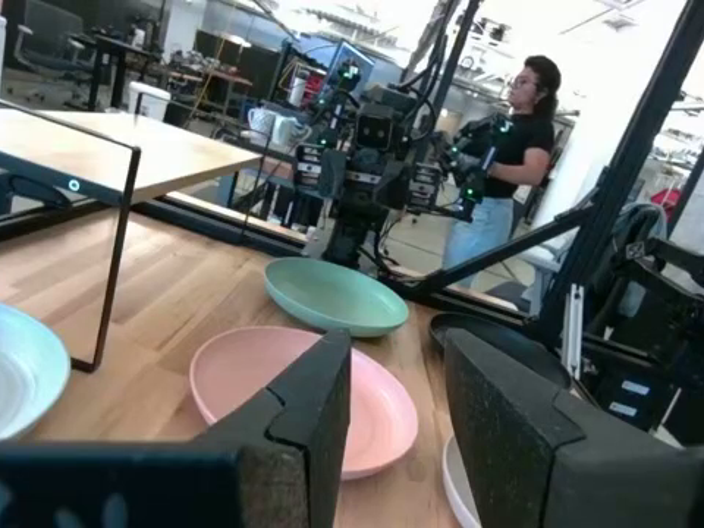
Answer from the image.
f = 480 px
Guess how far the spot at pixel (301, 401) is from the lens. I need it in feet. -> 0.2
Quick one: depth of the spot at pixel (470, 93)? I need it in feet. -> 13.4
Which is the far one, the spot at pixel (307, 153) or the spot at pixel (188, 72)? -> spot at pixel (188, 72)
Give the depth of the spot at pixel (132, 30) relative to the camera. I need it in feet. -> 13.1
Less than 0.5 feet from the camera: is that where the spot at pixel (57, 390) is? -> no
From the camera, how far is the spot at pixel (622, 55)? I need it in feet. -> 12.0
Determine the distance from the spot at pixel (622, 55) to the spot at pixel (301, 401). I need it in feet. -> 14.7
